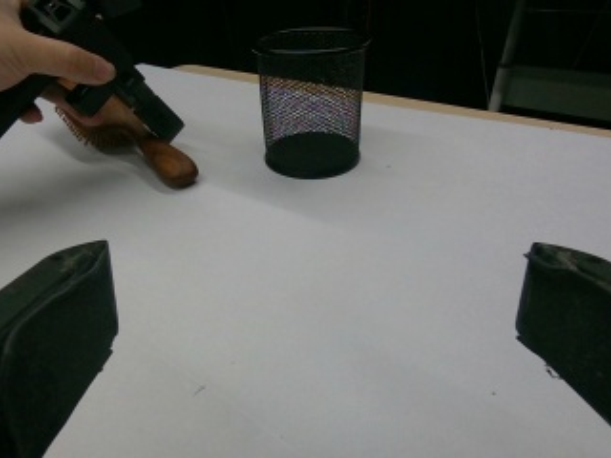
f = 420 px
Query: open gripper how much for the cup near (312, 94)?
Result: 0.076 m
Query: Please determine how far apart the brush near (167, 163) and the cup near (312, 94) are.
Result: They're about 0.127 m apart.
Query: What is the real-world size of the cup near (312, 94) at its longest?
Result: 0.125 m end to end.
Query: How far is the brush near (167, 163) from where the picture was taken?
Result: It's roughly 0.333 m from the lens.
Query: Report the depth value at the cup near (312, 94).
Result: The camera is 0.295 m from the cup near (312, 94).
